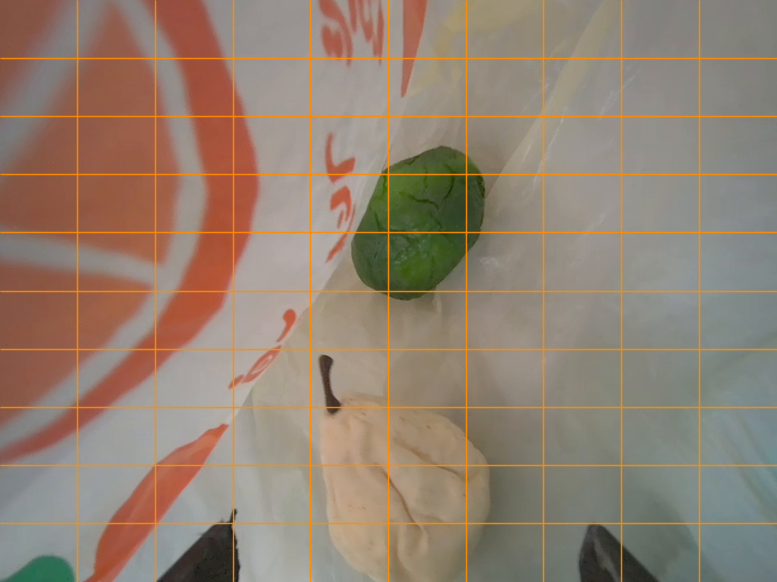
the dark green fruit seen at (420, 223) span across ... 5.8 centimeters
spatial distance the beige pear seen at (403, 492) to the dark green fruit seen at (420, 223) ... 11.7 centimeters
